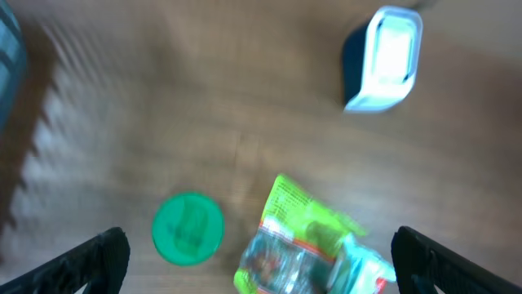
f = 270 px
<question>Would the gripper have to move left or right to meet the green round lid? Tell me briefly.</question>
<answer>Left.</answer>
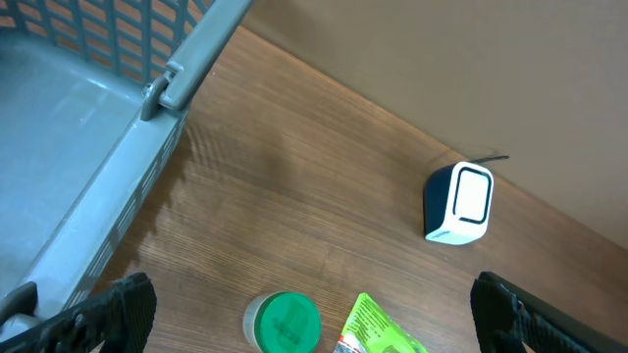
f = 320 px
<question>Would the gripper have to move left or right to meet the green round lid? Tell me briefly.</question>
<answer>Left.</answer>
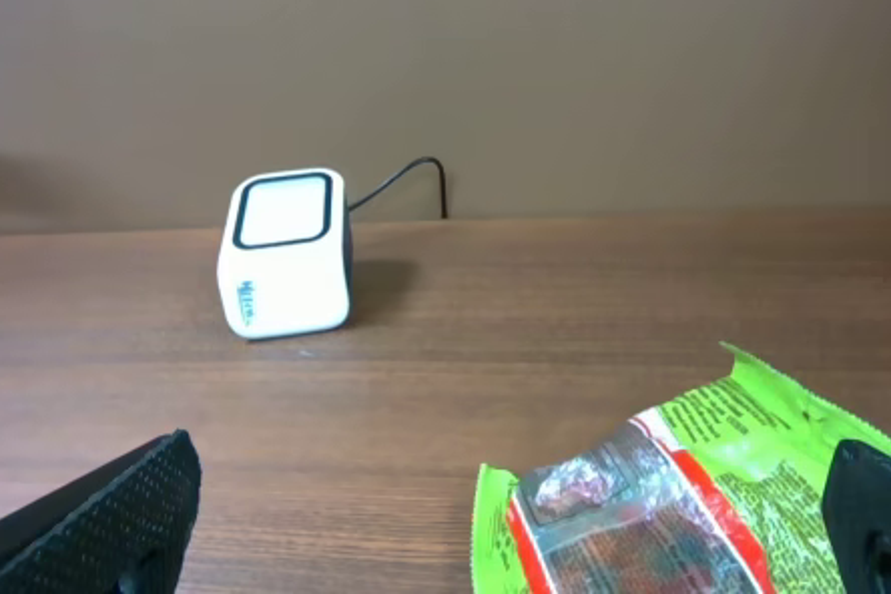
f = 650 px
<question>Would the gripper have to move left or right to meet the white scanner? Tell me briefly.</question>
<answer>Left.</answer>
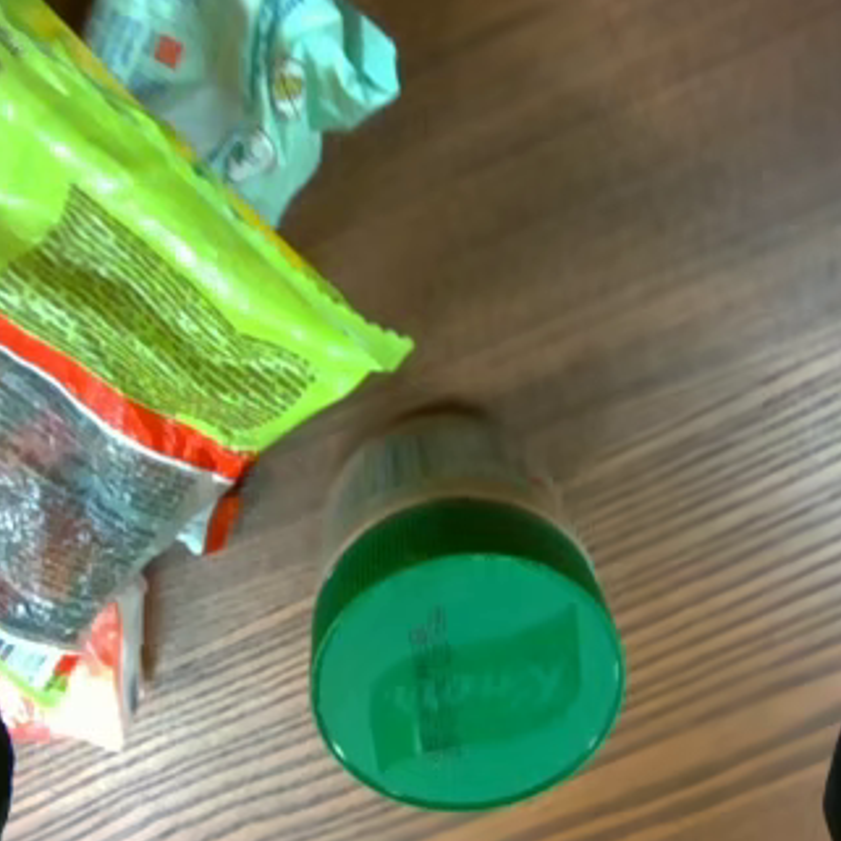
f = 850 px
<question>Would the gripper have to move left or right to meet the teal packet? Tell me briefly.</question>
<answer>Left.</answer>
